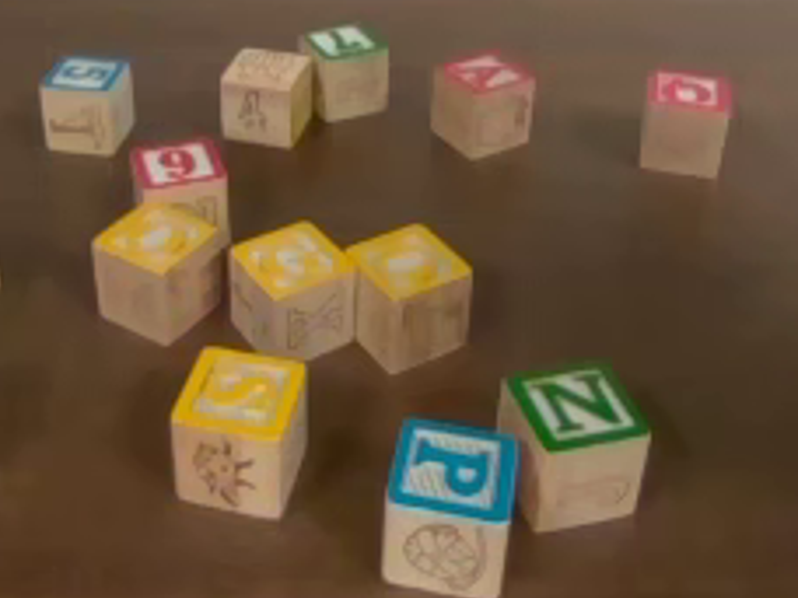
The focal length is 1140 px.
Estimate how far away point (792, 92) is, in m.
0.512
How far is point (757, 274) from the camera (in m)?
0.398
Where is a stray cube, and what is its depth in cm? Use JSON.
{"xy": [453, 487], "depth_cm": 27.8}
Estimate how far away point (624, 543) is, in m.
0.299
